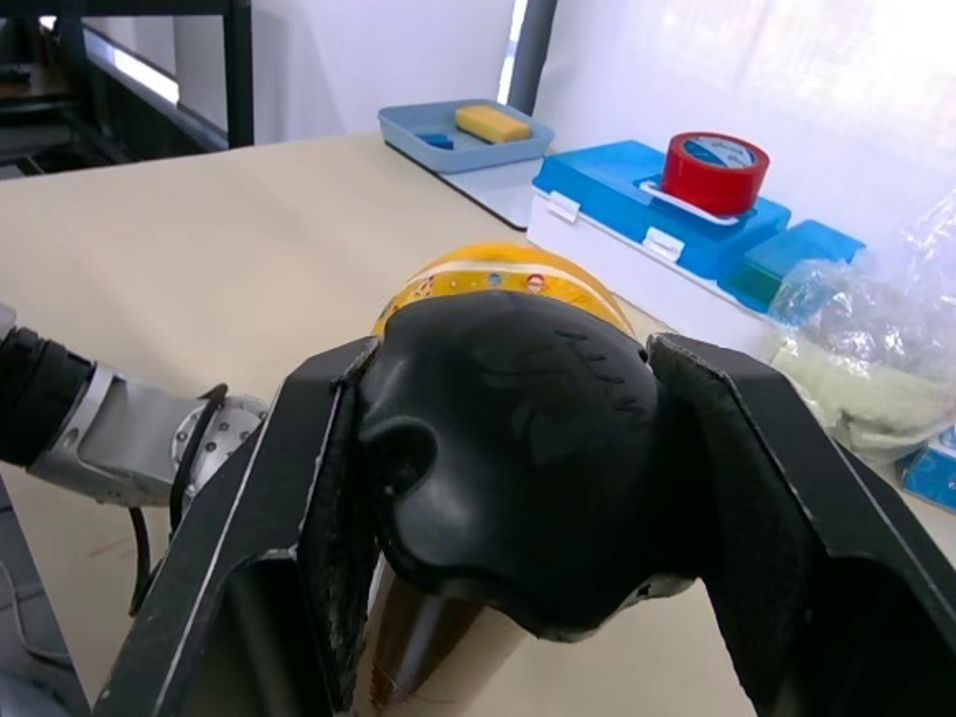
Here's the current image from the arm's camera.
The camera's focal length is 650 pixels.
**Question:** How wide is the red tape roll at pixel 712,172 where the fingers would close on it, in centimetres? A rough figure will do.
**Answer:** 9

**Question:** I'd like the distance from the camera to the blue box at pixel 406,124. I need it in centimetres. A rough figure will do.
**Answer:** 90

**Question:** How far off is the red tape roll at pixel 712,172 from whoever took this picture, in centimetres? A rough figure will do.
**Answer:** 60

